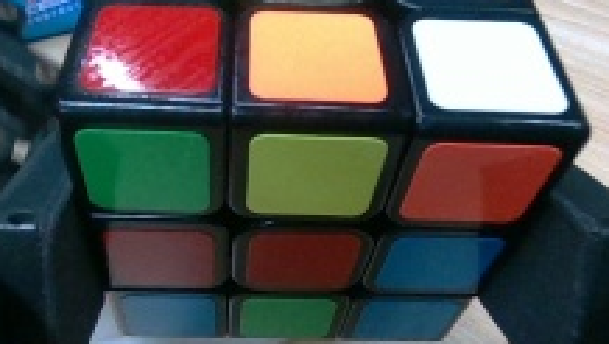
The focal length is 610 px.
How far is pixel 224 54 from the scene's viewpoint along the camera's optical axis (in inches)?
2.66

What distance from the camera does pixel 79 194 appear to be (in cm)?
7.2

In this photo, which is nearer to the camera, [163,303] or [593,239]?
[593,239]

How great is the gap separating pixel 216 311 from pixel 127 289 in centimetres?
1.5

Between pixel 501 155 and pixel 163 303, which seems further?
pixel 163 303

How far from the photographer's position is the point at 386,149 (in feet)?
0.225

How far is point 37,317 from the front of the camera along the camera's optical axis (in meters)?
0.067

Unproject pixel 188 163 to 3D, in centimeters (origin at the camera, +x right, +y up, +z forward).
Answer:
(-1.3, 0.1, 6.8)

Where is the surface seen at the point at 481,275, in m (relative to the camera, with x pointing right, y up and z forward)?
(0.025, -0.014, 0.091)

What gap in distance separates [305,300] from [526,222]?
0.033 m

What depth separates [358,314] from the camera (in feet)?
0.320

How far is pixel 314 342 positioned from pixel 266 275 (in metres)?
0.102

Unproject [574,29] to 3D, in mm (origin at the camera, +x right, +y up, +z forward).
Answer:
(128, 69, 305)

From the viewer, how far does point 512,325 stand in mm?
89

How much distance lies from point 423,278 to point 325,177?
2.7 centimetres

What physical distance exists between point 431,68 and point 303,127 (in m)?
0.016

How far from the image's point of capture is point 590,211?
0.247 ft

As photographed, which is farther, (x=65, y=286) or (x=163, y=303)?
(x=163, y=303)

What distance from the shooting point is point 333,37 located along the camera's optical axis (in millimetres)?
71

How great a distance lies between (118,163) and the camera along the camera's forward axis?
68mm
